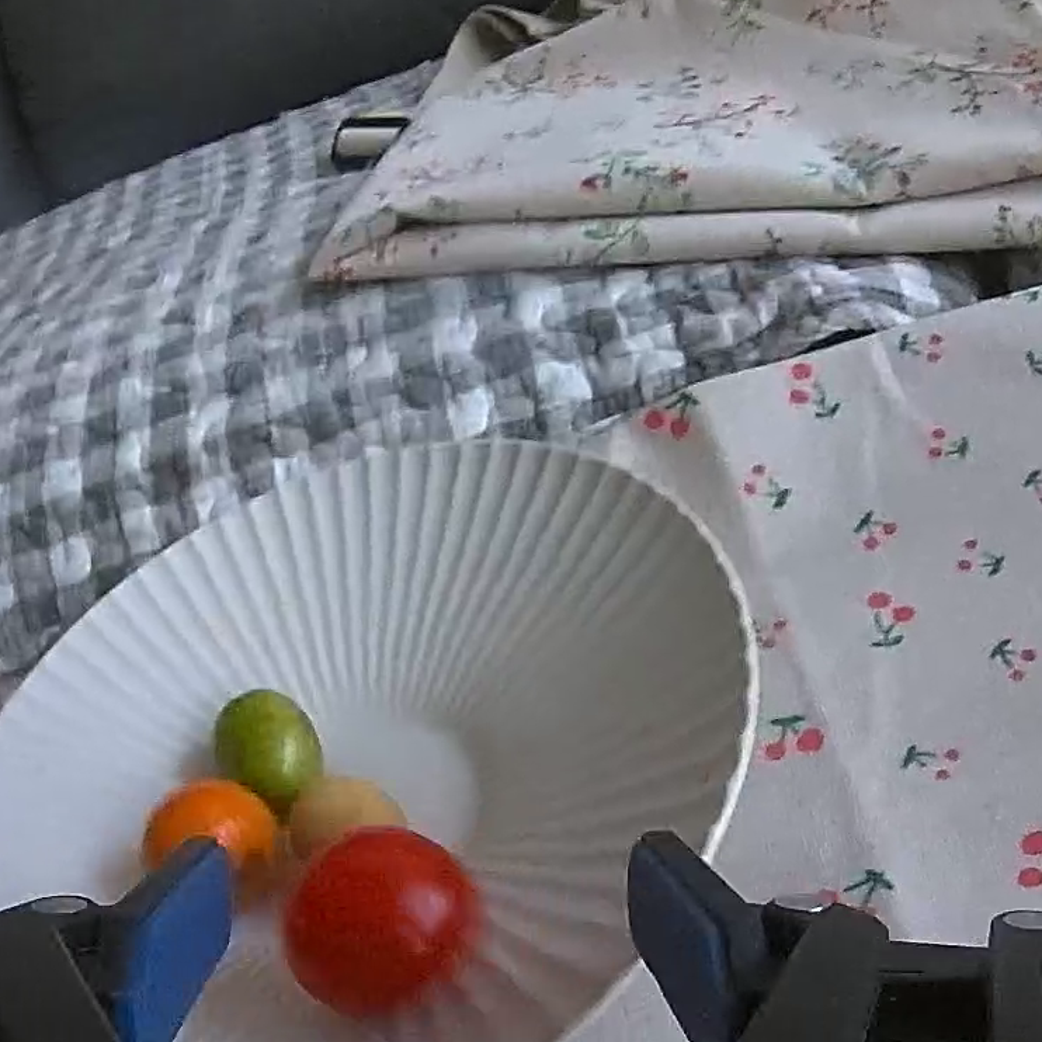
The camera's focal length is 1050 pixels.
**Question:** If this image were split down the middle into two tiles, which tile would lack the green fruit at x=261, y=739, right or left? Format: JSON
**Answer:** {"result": "right"}

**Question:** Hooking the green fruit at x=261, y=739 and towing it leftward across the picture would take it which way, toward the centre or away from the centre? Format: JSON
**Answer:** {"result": "away from the centre"}

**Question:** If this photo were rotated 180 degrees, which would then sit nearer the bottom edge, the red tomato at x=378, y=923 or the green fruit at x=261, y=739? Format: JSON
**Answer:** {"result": "the green fruit"}

